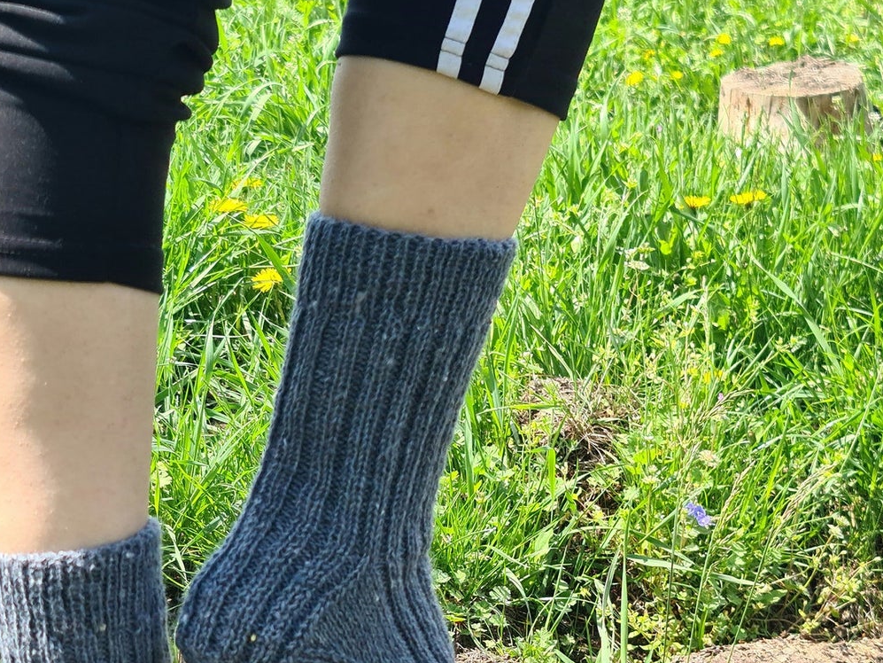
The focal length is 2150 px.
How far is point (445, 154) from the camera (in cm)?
103.1
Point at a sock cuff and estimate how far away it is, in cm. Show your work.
Position in the image: (401, 274)
Edges: (301, 263), (504, 284)
Span in pixels = √((504 - 301)² + (284 - 263)²) = 204 px
True span ≈ 10.1 cm
Depth = focal length · true span / span in pixels = 2150 · 10.1 / 204 = 106.4 cm
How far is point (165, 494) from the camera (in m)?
1.64
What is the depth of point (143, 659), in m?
1.11
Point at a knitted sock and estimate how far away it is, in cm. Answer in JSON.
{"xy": [367, 522], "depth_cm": 112.6}
